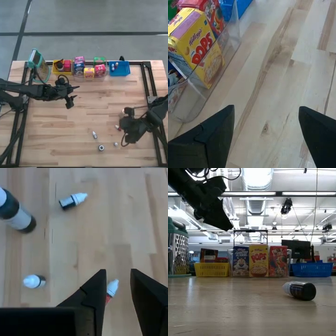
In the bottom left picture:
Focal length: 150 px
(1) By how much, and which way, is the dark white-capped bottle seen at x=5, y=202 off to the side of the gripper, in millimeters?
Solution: 129 millimeters to the left
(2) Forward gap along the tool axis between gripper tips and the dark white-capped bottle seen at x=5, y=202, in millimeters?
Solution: 88 millimeters
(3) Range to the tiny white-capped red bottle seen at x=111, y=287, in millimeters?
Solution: 226 millimeters
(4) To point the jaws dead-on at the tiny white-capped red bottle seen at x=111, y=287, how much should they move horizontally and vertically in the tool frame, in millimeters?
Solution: 4 millimeters to the left, 73 millimeters down
